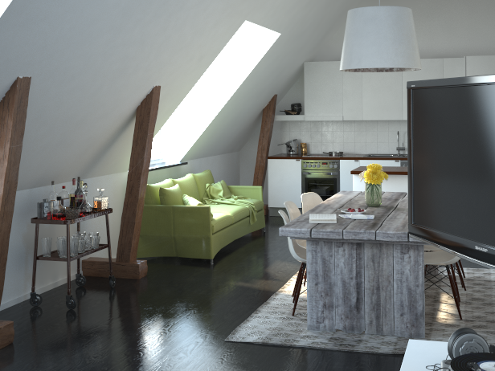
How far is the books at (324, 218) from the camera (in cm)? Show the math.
Endpoints: (309, 218), (336, 218)
Real span ~ 20.7 cm
Apparent span = 336 - 309 = 27 px
Focal length ~ 710 px
Depth = focal length * real span / apparent span = 710 * 20.7 / 27 = 544.3 cm
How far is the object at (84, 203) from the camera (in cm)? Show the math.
Endpoints: (82, 180), (89, 212)
Real span ~ 28.3 cm
Apparent span = sqrt((89 - 82)**2 + (212 - 180)**2) = 33 px
Depth = focal length * real span / apparent span = 710 * 28.3 / 33 = 608.9 cm
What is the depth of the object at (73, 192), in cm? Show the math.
Endpoints: (73, 178), (72, 207)
Real span ~ 27.2 cm
Apparent span = sqrt((73 - 72)**2 + (207 - 178)**2) = 29 px
Depth = focal length * real span / apparent span = 710 * 27.2 / 29 = 665.9 cm
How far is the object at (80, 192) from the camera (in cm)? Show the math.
Endpoints: (82, 180), (78, 207)
Real span ~ 23.9 cm
Apparent span = sqrt((82 - 78)**2 + (207 - 180)**2) = 27 px
Depth = focal length * real span / apparent span = 710 * 23.9 / 27 = 628.5 cm
